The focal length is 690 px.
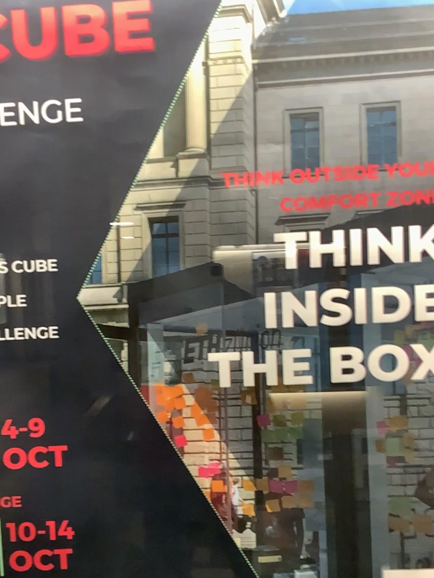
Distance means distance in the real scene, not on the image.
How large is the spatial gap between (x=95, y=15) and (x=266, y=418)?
0.61 m

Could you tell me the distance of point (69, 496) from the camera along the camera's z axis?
100 centimetres

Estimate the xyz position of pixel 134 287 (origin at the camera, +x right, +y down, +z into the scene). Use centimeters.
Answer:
(-12, 0, 98)

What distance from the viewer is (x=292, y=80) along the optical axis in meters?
0.97

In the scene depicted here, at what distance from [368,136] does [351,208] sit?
0.10 meters

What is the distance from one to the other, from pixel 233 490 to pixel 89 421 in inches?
9.1

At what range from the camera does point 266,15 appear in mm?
963

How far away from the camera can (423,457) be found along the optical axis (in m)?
0.98

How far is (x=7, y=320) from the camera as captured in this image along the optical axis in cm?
99

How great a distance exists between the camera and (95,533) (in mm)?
997

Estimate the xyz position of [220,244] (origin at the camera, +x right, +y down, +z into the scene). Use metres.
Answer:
(0.00, -0.06, 0.98)

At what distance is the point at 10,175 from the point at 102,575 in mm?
597

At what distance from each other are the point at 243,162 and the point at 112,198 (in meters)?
0.19

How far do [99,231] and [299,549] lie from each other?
21.3 inches

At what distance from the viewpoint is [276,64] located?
3.17ft

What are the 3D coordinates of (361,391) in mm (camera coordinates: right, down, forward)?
(205, 146, 984)

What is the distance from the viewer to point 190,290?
0.98 meters

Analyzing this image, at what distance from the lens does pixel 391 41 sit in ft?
3.19
